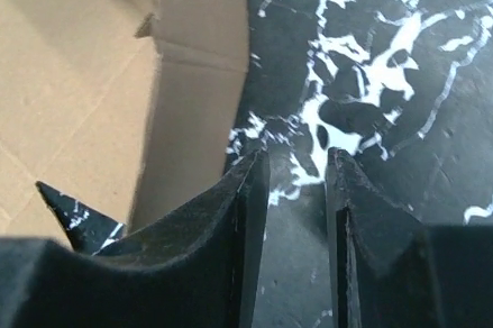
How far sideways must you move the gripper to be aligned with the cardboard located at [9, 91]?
13.3 centimeters left

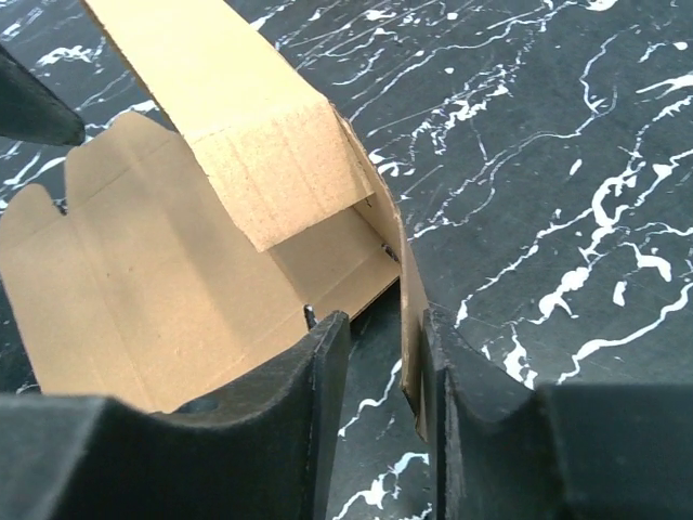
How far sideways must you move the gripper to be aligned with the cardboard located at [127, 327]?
14.4 centimeters left

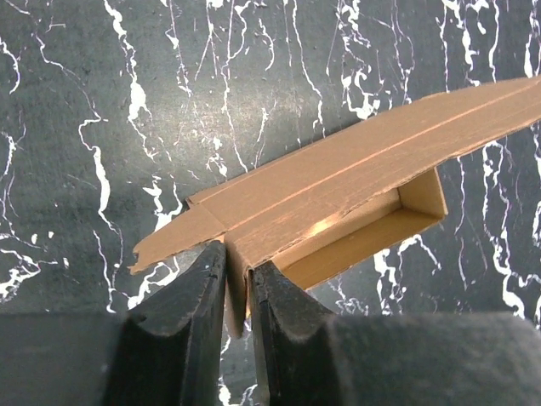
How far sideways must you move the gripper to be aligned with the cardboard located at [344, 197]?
4.3 centimeters right

